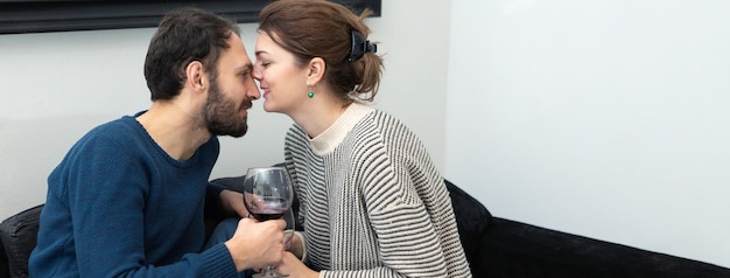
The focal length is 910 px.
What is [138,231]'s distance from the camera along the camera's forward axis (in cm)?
159

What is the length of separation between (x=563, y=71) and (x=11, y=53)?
1.42m

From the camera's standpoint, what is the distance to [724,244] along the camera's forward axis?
2221 mm

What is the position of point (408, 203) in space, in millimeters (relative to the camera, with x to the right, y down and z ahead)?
(83, 123, 1724)

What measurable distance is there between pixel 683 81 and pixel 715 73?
0.09 metres

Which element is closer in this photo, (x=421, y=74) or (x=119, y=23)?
(x=119, y=23)

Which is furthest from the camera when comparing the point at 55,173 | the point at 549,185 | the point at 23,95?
the point at 549,185

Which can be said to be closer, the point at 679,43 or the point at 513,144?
the point at 679,43

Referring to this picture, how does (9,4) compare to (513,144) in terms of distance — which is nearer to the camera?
(9,4)

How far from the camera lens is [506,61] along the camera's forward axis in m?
2.67

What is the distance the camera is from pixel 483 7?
2.70m

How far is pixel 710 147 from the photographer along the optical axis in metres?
2.20

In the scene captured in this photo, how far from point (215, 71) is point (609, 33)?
1132mm

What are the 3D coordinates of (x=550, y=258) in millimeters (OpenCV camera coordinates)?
(418, 269, 2039)

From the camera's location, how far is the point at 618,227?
2.46 metres

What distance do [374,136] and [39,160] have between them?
2.65ft

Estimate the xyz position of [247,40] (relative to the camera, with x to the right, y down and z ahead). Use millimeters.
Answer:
(-301, -253, 2326)

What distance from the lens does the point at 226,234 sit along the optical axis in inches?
75.8

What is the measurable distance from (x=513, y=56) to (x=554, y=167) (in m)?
0.34

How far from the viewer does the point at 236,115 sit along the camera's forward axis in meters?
1.78

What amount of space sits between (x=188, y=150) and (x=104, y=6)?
1.53ft

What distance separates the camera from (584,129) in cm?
248

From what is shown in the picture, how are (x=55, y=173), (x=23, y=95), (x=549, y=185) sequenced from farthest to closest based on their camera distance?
(x=549, y=185)
(x=23, y=95)
(x=55, y=173)
